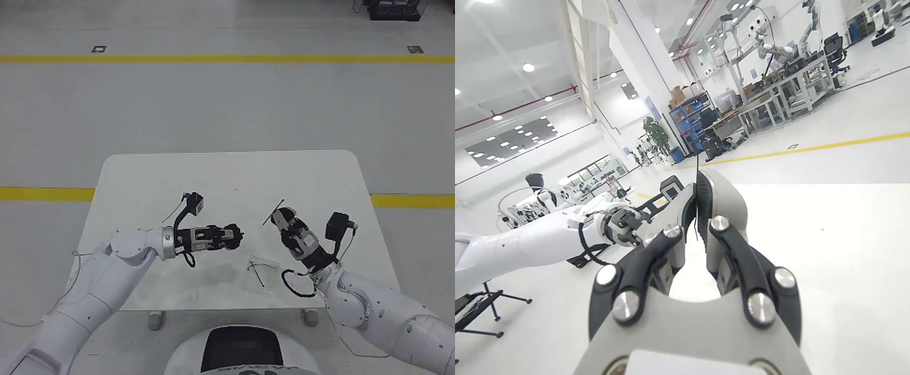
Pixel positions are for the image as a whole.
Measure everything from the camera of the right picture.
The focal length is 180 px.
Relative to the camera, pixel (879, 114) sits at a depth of 74.1 in.
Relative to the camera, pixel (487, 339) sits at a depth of 99.2 in.
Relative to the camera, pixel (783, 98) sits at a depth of 133.8 in.
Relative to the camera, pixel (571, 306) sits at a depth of 81.9 in.
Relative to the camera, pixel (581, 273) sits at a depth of 105.3 in.
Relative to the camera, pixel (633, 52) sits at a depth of 172.7 in.
